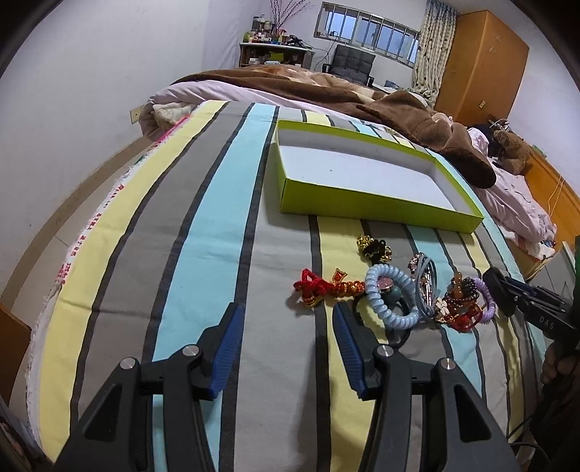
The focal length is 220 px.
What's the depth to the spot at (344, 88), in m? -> 0.909 meters
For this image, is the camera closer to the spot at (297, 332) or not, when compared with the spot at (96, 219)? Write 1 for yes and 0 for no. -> 1
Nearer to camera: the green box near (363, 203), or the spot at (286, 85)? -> The green box near (363, 203)
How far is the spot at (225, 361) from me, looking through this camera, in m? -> 0.082 meters
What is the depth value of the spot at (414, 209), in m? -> 0.194 meters
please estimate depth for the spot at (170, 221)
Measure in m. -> 0.164 meters
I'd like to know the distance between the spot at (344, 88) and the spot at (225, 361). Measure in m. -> 1.259 meters
